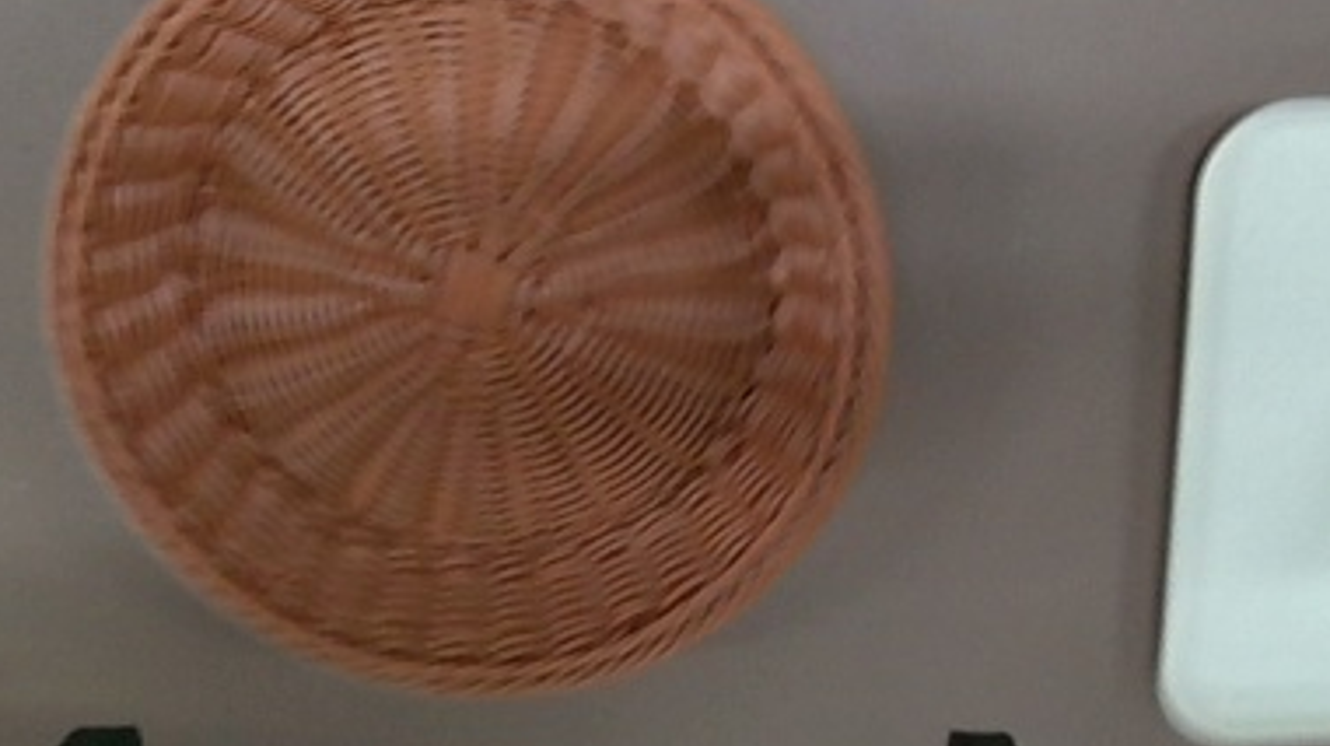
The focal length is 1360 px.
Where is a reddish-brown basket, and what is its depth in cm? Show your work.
Position in the image: (474, 260)
Opposite edges: (50, 287), (887, 287)
Size in pixels = 887 − 50 = 837 px
True size ≈ 28.8 cm
Depth = focal length × true size ÷ size in pixels = 1360 × 28.8 ÷ 837 = 46.8 cm
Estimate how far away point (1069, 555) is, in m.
0.554
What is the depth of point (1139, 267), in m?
0.521
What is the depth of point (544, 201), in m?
0.505
